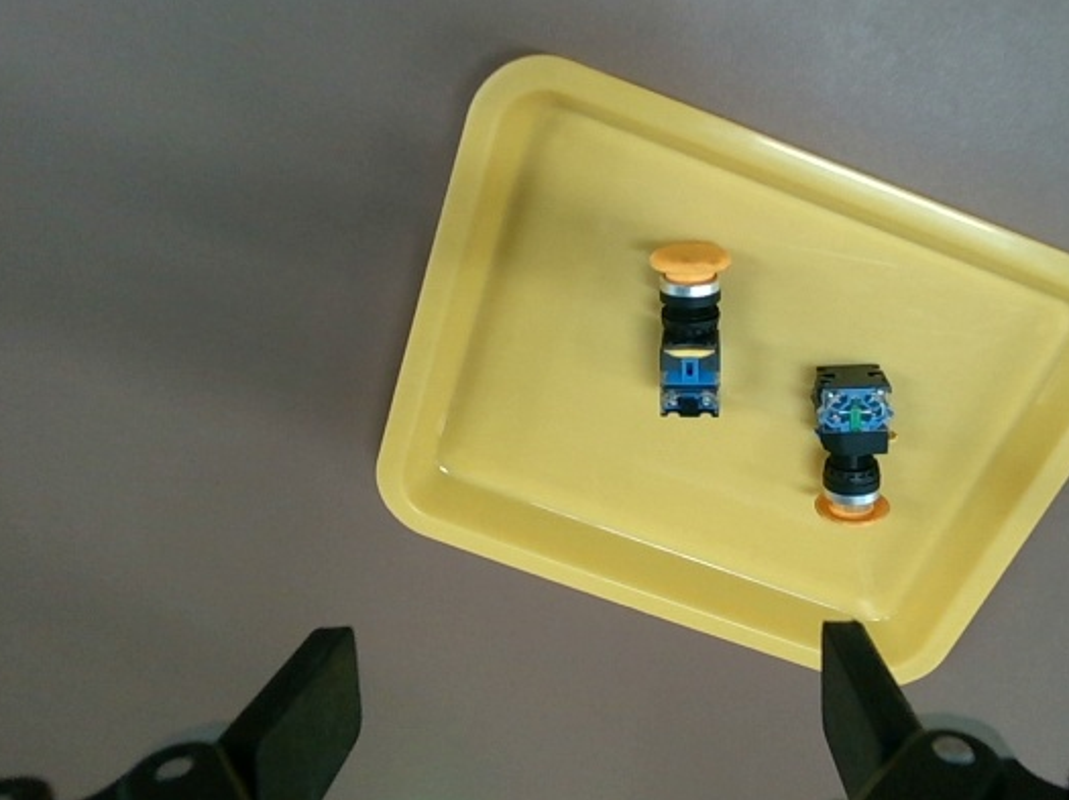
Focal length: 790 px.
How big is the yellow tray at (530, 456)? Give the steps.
Actual size ≈ 33.0 cm
Opposite edges: (427, 272), (1050, 502)
Size in the image = √((1050 - 427)² + (502 - 272)²) = 664 px
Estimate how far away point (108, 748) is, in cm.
55.9
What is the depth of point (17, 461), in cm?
47.4
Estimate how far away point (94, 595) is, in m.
0.508
